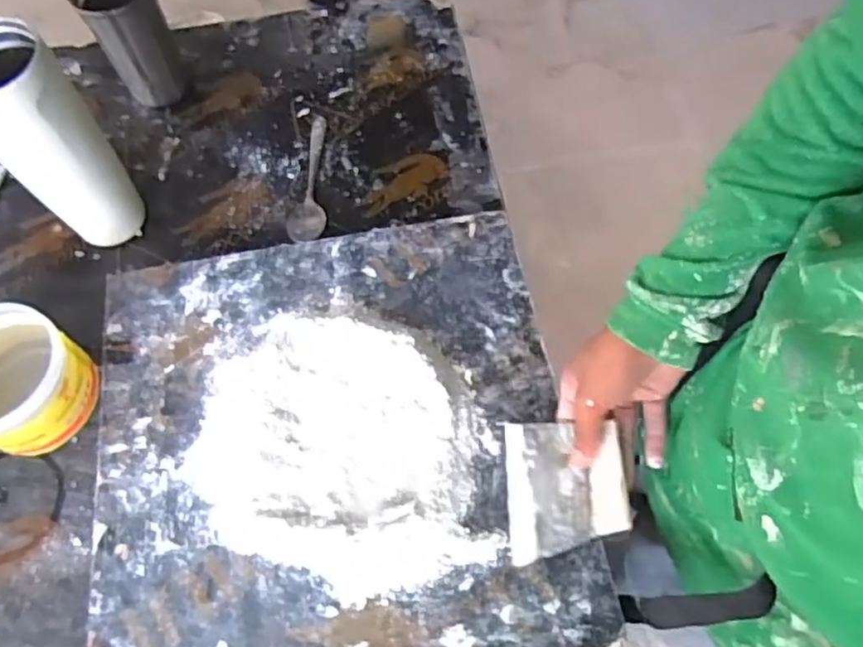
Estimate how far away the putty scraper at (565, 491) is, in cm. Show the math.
Edges: (527, 423), (527, 566)
True size parallel to the image plane ≈ 11.2 cm
Size in pixels = 566 − 423 = 143 px
Focal length ≈ 660 px
Depth = focal length × true size ÷ size in pixels = 660 × 11.2 ÷ 143 = 51.7 cm
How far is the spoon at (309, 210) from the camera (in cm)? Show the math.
Edges: (325, 118), (293, 241)
True size parallel to the image plane ≈ 13.9 cm
Size in pixels = √((325 − 293)² + (241 − 118)²) = 127 px
Depth = focal length × true size ÷ size in pixels = 660 × 13.9 ÷ 127 = 72.2 cm
